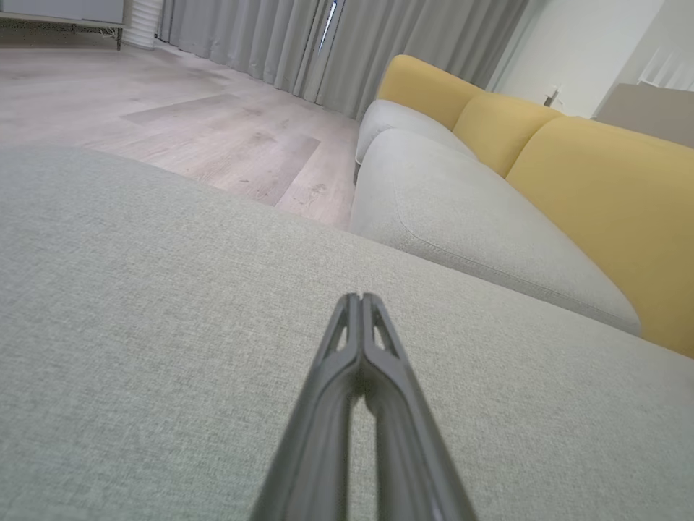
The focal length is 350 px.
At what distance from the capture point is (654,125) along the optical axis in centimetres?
125.5

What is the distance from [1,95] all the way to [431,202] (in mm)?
1516

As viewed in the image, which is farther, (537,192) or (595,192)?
(537,192)

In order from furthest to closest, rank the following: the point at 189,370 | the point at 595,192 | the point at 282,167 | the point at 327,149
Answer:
the point at 327,149
the point at 282,167
the point at 595,192
the point at 189,370

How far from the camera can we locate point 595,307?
61.9cm

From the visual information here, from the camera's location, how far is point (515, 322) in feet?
1.128

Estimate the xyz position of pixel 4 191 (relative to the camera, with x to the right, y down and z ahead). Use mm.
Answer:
(-253, -51, 261)

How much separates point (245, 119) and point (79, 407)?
2140mm

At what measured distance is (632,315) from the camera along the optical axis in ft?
2.153

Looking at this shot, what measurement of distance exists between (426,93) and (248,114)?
1254 mm

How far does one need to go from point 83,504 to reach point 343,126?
3.021m

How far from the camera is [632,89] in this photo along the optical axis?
1435 millimetres

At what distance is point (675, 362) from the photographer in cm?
43.3

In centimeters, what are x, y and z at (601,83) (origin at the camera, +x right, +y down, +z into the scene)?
(120.3, -84.1, 163.5)

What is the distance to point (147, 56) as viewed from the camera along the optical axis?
8.265 ft

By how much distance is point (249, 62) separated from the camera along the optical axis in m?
3.296

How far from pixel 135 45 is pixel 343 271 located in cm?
317.0

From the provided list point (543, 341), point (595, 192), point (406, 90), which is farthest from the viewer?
point (406, 90)

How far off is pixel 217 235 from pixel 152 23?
3150mm

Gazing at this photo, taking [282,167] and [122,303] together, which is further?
[282,167]

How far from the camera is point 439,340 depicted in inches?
10.58

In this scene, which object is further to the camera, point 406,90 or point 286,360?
point 406,90

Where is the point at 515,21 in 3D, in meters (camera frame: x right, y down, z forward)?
(1.448, -2.065, 3.030)
